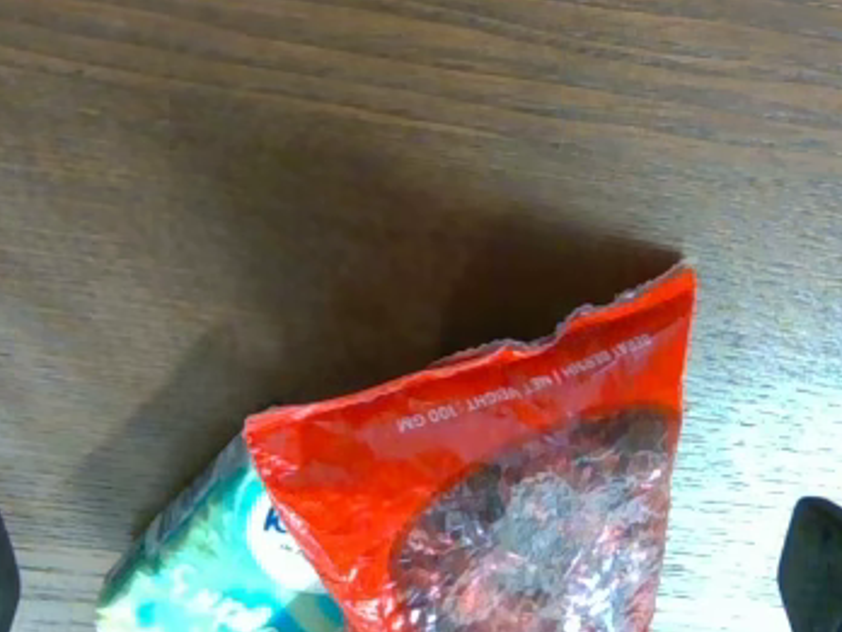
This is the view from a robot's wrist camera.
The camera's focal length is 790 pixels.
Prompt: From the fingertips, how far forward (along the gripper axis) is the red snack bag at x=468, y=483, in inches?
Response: 2.1 in

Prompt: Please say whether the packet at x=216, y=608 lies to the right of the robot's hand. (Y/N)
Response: N

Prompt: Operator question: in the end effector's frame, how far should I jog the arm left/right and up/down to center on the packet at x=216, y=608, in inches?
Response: left 1.8 in; down 3.6 in

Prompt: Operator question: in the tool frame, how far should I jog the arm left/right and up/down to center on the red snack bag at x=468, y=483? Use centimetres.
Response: right 1.4 cm; down 3.6 cm

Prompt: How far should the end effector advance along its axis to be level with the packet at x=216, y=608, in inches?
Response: 2.7 in

